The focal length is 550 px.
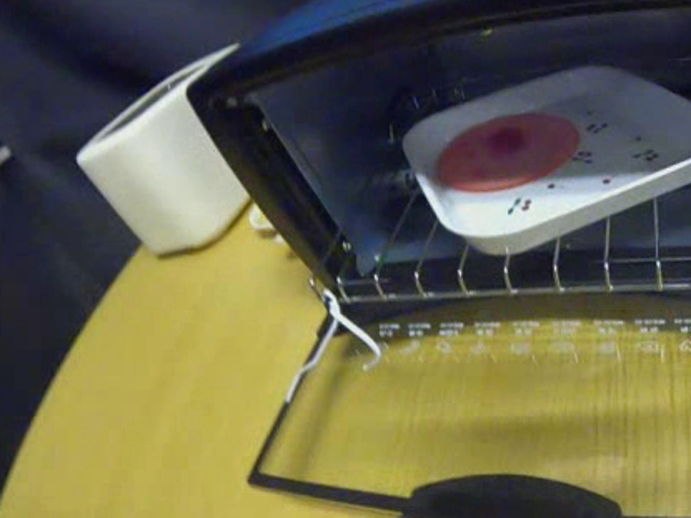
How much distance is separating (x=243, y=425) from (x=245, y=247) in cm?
21.2

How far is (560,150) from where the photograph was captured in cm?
25.0

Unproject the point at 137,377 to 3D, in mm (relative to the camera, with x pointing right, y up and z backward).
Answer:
(-180, -101, -426)

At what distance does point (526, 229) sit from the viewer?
21.9cm

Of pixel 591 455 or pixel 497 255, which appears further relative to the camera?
pixel 497 255

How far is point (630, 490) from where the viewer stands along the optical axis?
0.591 ft

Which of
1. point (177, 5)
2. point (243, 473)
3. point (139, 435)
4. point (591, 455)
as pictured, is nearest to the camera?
point (591, 455)

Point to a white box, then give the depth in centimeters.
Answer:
(160, 164), 46.1 centimeters

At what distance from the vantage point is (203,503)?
289 millimetres

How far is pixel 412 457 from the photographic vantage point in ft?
0.807

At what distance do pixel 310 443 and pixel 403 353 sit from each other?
78 millimetres

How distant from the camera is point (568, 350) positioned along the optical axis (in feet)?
0.825

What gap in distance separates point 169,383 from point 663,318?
0.343 m

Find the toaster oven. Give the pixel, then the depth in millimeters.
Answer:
(608, 125), 250 millimeters

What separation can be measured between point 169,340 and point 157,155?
7.01 inches

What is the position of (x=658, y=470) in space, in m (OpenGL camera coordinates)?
(0.126, -0.100, -0.181)

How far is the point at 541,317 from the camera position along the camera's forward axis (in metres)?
0.274

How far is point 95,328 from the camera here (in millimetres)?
542

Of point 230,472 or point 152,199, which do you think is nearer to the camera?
point 230,472
